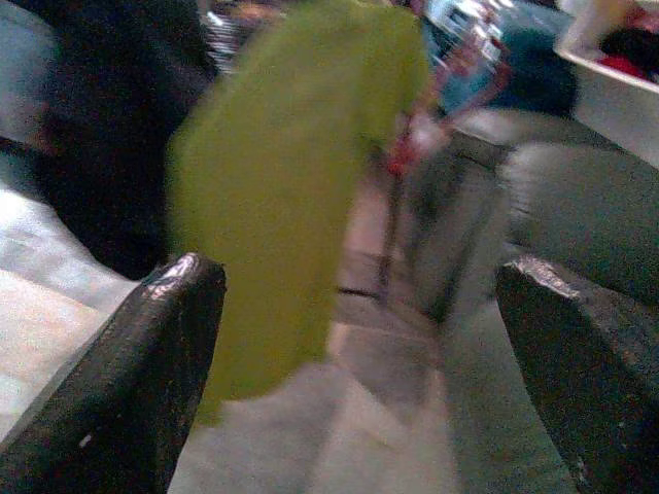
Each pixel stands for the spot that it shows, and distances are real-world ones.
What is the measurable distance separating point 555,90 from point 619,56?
0.381ft

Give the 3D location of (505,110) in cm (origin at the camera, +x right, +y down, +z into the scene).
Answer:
(34.6, -25.9, 82.7)

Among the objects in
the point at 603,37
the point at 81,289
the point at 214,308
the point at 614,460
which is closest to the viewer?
the point at 614,460

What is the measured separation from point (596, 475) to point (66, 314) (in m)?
1.096

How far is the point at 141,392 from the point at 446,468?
909mm

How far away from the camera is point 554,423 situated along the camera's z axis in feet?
0.263

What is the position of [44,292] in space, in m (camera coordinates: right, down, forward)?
(-0.674, 0.121, 0.985)

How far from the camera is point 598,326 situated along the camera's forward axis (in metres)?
0.067

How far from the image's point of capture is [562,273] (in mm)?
83

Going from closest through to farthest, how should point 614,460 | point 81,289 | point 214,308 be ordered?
point 614,460, point 214,308, point 81,289

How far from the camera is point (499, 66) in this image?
860mm

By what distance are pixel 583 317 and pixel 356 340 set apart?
0.977 meters

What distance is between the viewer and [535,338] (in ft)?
0.277

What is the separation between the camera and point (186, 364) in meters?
0.076

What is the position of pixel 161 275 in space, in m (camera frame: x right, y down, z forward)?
(-0.032, 0.006, 0.080)

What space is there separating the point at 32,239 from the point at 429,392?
1092 mm

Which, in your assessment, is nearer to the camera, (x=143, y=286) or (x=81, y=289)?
(x=143, y=286)

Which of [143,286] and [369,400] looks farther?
[369,400]

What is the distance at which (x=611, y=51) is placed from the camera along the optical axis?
2.572 feet

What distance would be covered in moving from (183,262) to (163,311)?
0.019 m

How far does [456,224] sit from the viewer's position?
0.898 metres

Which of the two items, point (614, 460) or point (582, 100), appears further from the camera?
point (582, 100)

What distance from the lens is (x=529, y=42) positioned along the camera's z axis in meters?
0.828
